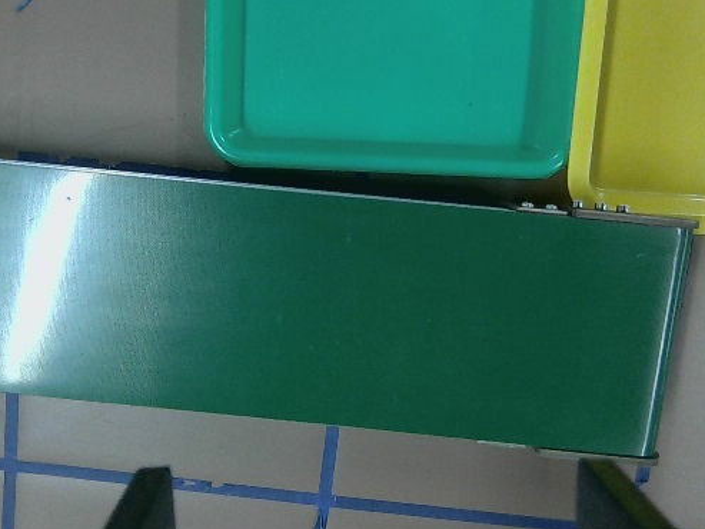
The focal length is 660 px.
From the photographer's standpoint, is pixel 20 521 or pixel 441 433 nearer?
pixel 441 433

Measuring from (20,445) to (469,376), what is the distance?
348 millimetres

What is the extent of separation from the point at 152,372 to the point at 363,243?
0.161 m

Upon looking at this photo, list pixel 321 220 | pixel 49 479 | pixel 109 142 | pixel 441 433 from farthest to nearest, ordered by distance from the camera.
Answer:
pixel 49 479, pixel 109 142, pixel 441 433, pixel 321 220

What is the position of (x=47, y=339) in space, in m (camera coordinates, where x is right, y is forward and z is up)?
(-0.197, 0.423, -0.049)

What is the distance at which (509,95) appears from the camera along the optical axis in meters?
0.465

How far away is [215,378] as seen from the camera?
0.429 metres

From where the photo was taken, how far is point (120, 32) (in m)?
0.453

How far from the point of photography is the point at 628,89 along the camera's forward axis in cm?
46.4

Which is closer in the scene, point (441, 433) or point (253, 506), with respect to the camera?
point (441, 433)

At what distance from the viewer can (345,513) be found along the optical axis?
1.713ft

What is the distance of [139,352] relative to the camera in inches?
16.78

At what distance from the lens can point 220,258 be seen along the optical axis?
0.415m

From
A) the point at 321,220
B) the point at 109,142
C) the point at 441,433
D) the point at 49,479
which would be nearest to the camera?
the point at 321,220

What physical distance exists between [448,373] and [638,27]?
0.272m

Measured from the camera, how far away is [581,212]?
0.411 metres

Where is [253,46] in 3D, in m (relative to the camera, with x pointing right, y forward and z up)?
(-0.069, 0.455, 0.153)

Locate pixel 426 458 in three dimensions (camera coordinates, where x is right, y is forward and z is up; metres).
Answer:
(0.057, 0.515, -0.148)

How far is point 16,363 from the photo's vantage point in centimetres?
42.6

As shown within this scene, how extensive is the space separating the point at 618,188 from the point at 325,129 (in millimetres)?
213

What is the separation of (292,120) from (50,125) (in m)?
0.175

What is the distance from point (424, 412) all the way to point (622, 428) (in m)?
0.129

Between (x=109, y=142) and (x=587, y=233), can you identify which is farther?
(x=109, y=142)
